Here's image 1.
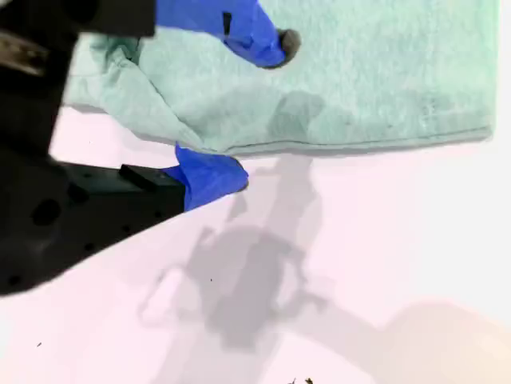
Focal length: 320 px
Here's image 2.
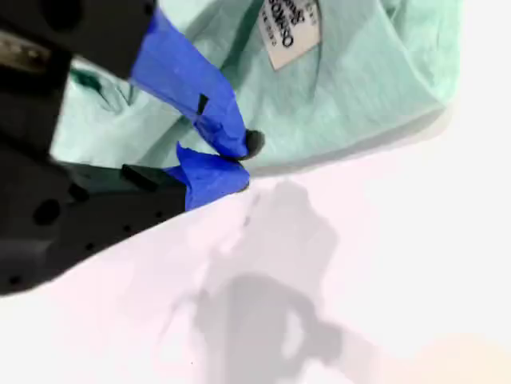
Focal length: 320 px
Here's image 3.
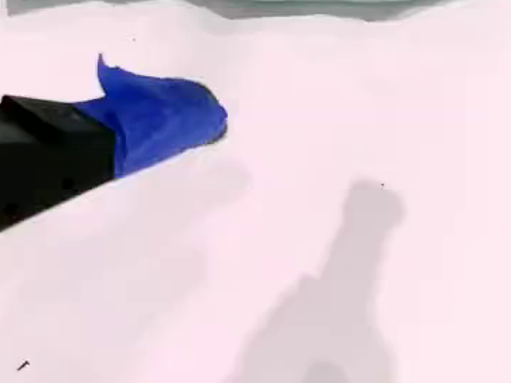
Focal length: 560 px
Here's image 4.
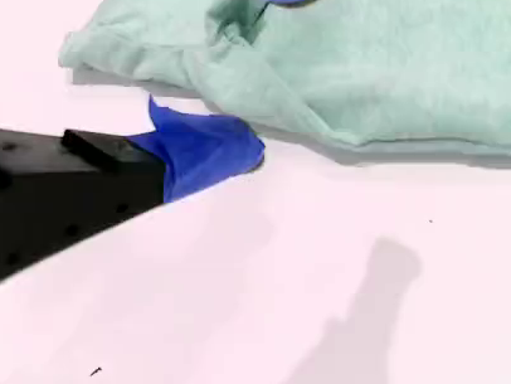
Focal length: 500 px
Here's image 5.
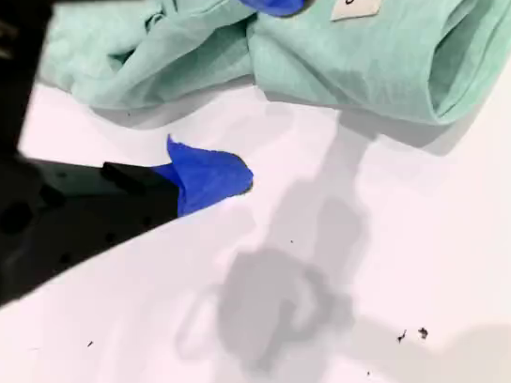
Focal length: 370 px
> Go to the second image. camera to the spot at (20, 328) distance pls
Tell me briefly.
The depth is 0.221 m.
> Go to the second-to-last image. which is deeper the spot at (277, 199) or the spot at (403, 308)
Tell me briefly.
The spot at (277, 199) is further.
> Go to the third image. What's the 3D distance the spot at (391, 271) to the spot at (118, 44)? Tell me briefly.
That's roughly 0.141 m.
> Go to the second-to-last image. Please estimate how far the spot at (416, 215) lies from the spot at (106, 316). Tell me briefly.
Straight line: 0.125 m.
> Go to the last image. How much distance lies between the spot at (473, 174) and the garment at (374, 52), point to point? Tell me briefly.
~0.044 m
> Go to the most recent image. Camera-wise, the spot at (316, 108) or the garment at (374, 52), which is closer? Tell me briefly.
Looks like the garment at (374, 52).
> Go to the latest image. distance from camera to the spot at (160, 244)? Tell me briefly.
Looks like 0.176 m.
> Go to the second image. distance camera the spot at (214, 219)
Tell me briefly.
0.140 m or so.
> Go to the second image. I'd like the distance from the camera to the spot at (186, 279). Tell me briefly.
Roughly 0.142 m.
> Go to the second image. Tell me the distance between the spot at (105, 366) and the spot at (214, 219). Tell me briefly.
The distance is about 0.102 m.
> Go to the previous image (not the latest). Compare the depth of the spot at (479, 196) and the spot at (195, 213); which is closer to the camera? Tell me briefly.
The spot at (479, 196) is nearer the lens.
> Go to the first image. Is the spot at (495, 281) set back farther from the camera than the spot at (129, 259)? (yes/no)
No.
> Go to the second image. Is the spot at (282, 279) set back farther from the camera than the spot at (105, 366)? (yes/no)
No.
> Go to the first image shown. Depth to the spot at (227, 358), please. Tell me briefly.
Roughly 0.125 m.
